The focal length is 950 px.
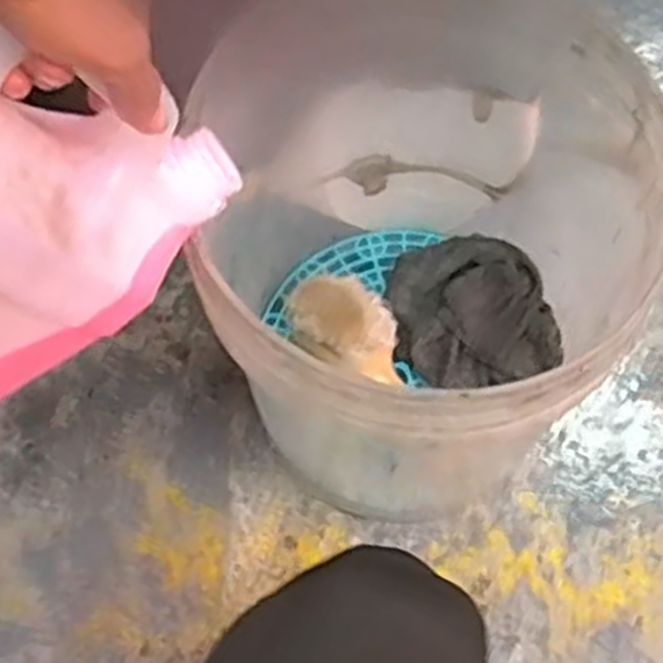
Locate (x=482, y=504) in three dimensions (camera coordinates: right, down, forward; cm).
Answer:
(13.9, 15.9, 85.3)

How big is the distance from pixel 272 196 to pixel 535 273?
9.27 inches

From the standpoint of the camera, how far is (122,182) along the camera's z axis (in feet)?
1.52

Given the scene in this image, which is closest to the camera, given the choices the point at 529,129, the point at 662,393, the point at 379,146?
the point at 529,129

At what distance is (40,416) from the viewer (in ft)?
2.95

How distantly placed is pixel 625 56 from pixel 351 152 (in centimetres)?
25.8

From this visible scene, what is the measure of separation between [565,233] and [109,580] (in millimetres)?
491

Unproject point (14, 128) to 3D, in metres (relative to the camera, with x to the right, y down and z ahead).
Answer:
(-0.132, -0.085, 0.425)

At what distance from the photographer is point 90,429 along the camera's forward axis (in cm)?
89.8

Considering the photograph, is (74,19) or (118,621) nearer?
(74,19)

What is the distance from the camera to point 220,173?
50.4cm

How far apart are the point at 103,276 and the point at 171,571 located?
438 mm

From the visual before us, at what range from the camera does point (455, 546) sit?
2.741 feet

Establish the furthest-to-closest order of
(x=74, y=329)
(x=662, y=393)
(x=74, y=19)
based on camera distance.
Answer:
(x=662, y=393) > (x=74, y=329) > (x=74, y=19)

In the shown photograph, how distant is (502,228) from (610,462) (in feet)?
0.79

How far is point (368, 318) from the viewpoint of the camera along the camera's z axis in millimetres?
790

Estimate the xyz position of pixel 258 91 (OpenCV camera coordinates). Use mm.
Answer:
(-48, -163, 677)

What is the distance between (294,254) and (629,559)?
0.41 m

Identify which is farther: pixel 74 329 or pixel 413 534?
pixel 413 534

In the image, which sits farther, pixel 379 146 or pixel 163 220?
pixel 379 146

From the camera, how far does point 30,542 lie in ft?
2.80

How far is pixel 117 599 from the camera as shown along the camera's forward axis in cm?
82.9

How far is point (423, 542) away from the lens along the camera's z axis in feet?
2.75
